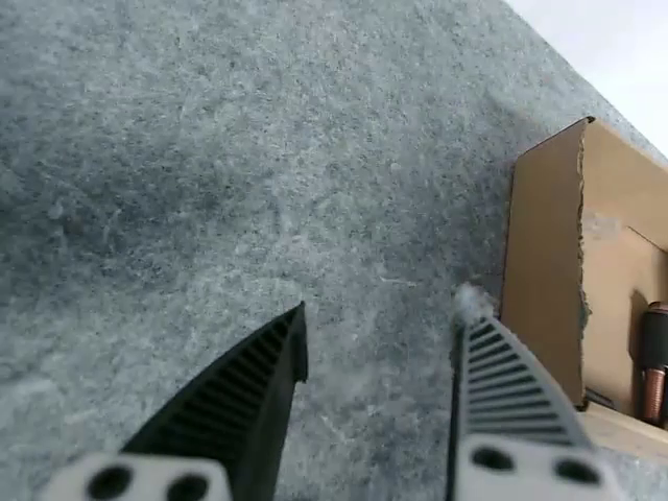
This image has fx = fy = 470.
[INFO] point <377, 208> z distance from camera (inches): 9
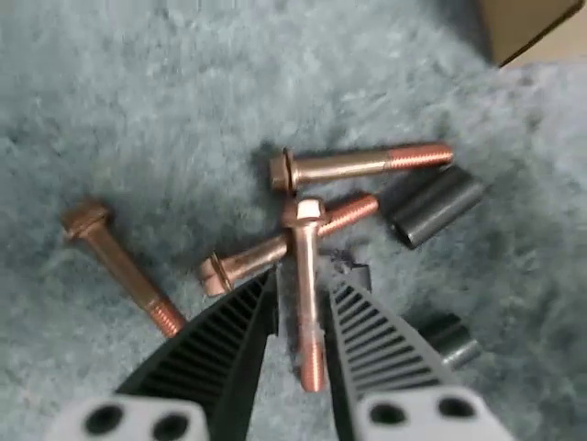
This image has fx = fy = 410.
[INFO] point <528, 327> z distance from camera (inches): 7
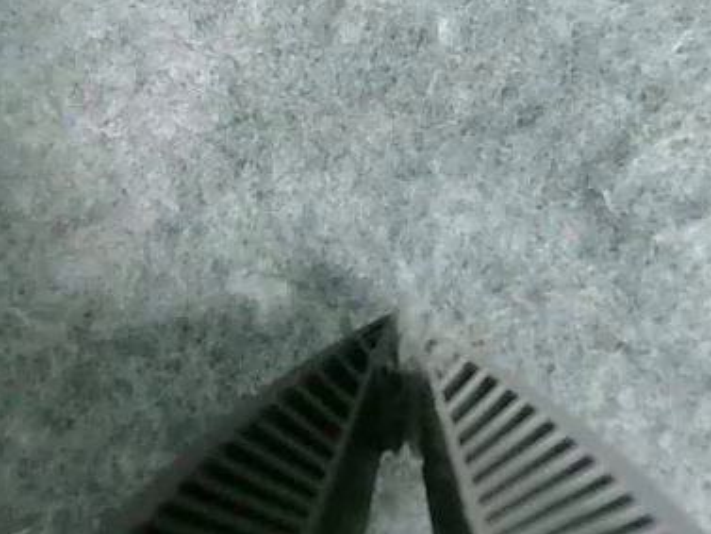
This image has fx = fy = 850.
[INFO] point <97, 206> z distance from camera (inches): 6
